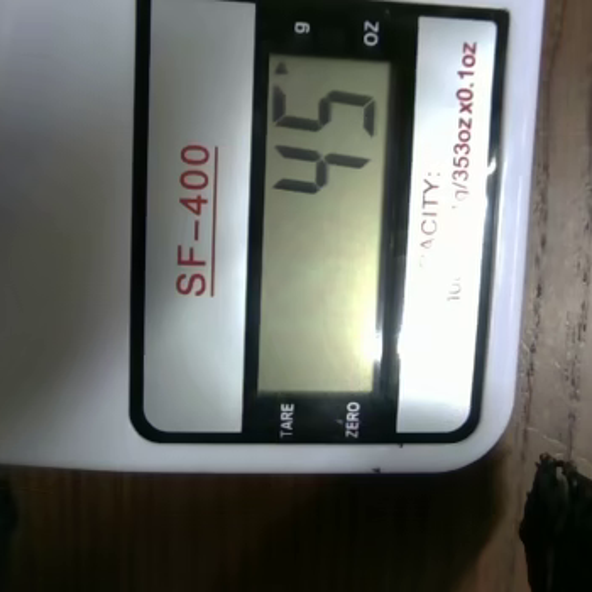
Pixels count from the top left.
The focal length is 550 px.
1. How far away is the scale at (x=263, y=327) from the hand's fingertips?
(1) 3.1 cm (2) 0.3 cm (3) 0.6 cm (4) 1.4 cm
1
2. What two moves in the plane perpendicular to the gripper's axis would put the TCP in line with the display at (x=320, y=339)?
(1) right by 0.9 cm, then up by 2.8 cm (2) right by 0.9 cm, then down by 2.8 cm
1
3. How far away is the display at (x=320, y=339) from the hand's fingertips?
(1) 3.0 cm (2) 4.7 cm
1
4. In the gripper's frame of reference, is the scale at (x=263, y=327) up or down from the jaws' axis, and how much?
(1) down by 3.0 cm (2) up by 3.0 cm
2
